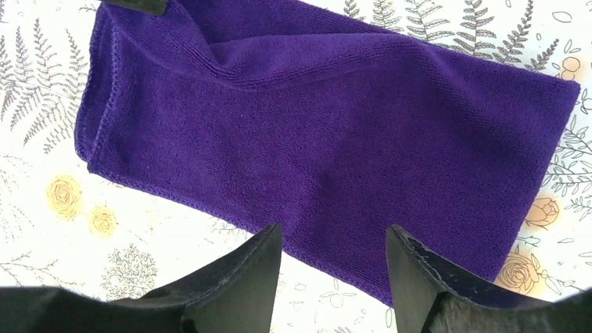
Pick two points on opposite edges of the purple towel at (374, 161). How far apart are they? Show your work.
Real size ~ 28.7 cm
Edge pixels: (89, 77), (529, 207)
Size in pixels = sqrt((529 - 89)**2 + (207 - 77)**2) = 459 px
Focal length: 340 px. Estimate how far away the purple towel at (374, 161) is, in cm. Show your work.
Depth = focal length * real size / size in pixels = 340 * 28.7 / 459 = 21.3 cm
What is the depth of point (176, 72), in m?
0.214
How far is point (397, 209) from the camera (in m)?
0.198
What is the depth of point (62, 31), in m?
0.260
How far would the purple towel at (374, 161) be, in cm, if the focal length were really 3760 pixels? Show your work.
Depth = focal length * real size / size in pixels = 3760 * 28.7 / 459 = 235.1 cm
